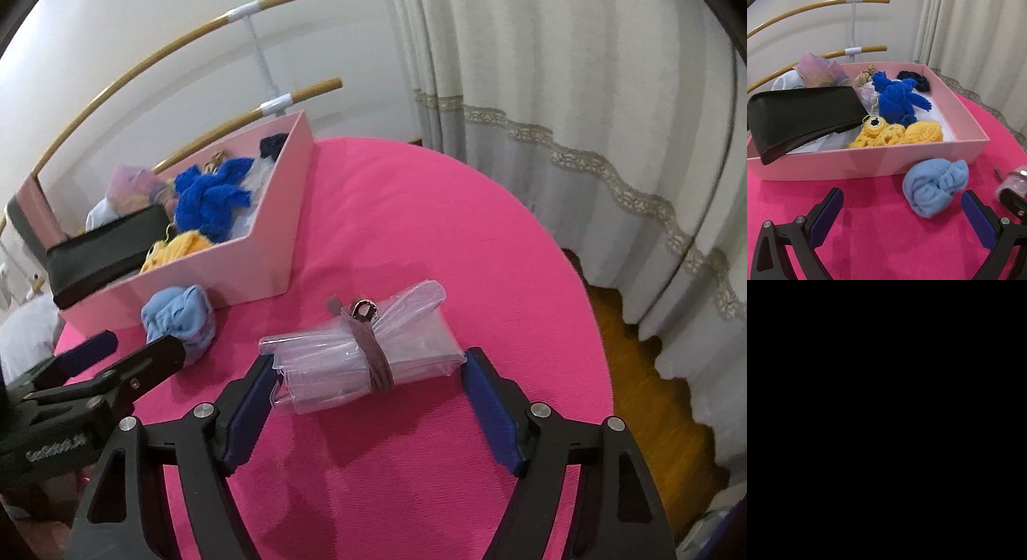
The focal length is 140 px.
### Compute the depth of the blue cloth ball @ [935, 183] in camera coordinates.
113 millimeters

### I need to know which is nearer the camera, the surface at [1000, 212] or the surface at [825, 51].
The surface at [1000, 212]

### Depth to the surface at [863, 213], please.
128 millimeters

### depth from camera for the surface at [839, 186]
147 millimeters

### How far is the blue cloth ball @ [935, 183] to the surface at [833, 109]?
131 millimeters

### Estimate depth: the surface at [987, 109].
845 millimeters

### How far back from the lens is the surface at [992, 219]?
58 millimeters

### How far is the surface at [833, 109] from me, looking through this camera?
154 millimeters

